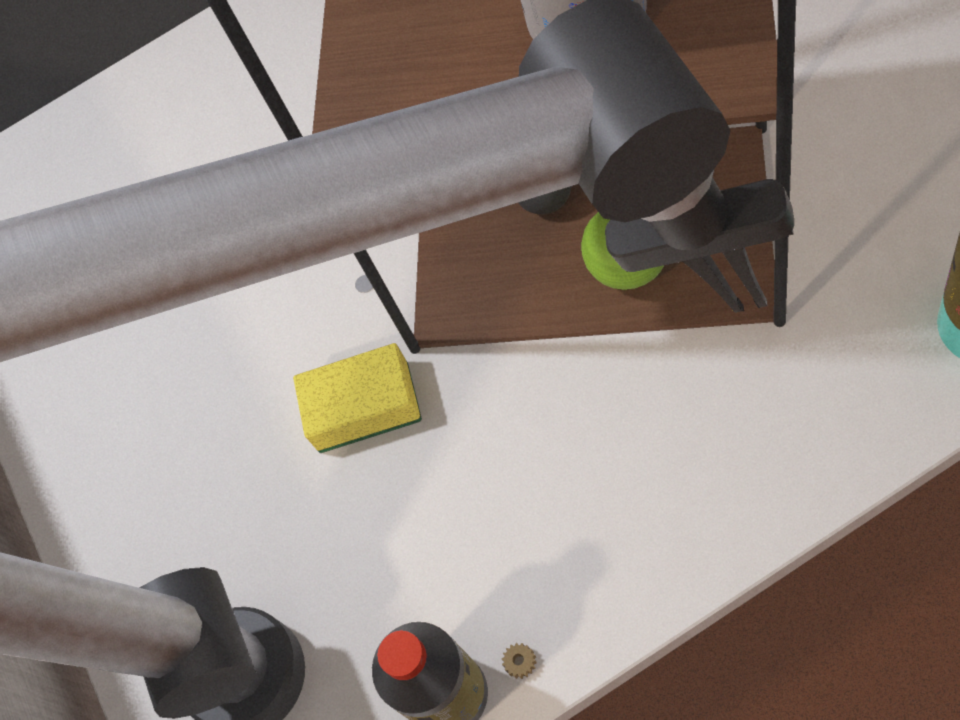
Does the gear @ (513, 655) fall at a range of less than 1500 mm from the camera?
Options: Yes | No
Yes
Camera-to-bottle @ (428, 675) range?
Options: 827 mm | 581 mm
827 mm
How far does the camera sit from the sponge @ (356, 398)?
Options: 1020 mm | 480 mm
1020 mm
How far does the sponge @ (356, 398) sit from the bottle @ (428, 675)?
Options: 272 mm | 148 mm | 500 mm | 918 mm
272 mm
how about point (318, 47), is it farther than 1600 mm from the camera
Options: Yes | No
No
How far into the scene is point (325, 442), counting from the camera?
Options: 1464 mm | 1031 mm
1031 mm
